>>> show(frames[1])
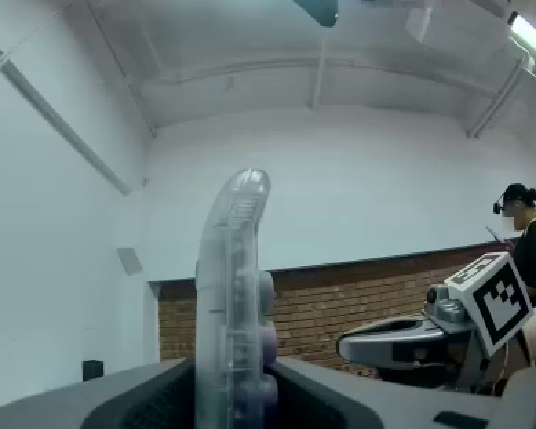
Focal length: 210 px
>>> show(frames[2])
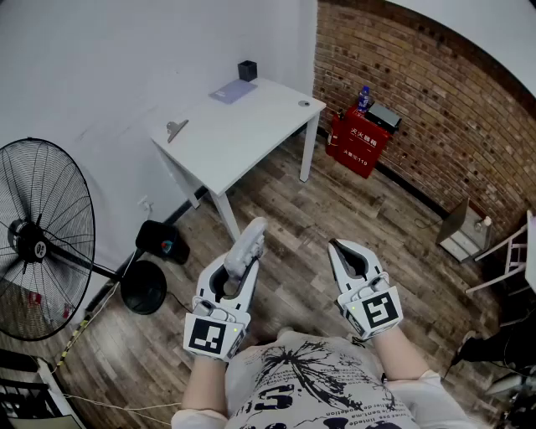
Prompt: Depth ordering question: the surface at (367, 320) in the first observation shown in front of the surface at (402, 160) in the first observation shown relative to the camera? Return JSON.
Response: {"answer": true}

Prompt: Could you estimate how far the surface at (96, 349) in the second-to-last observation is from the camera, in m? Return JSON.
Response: {"answer_m": 0.88}

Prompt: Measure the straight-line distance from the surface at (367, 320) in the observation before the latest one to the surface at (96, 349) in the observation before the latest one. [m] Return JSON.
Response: {"answer_m": 2.15}

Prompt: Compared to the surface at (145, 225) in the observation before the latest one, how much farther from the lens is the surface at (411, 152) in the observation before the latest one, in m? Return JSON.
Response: {"answer_m": 0.74}

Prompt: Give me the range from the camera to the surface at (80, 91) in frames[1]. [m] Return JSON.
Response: {"answer_m": 1.06}

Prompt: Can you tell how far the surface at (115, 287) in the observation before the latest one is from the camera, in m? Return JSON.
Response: {"answer_m": 1.25}

